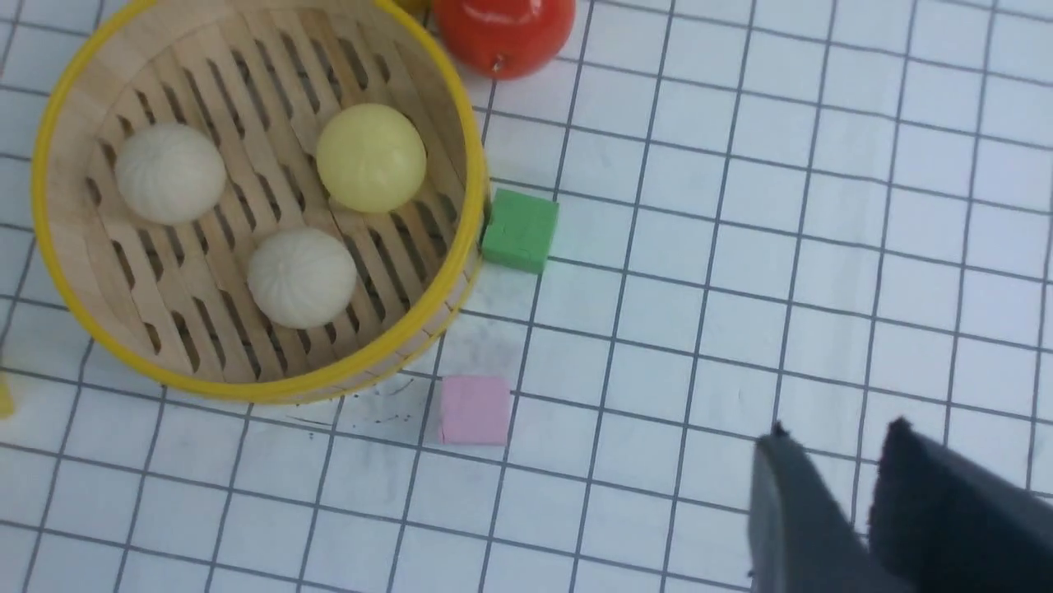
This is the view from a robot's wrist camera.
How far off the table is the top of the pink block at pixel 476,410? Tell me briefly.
It reaches 3.7 centimeters.
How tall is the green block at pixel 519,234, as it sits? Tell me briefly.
It stands 3.4 centimeters high.
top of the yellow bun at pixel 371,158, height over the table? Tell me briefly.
It reaches 6.4 centimeters.
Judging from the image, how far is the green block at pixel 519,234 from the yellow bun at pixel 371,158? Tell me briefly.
About 8.6 centimeters, straight-line.
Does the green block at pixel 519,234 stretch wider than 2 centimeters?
Yep
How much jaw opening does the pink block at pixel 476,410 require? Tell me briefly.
Looks like 3.6 centimeters.
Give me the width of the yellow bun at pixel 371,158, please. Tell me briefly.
5.5 centimeters or so.
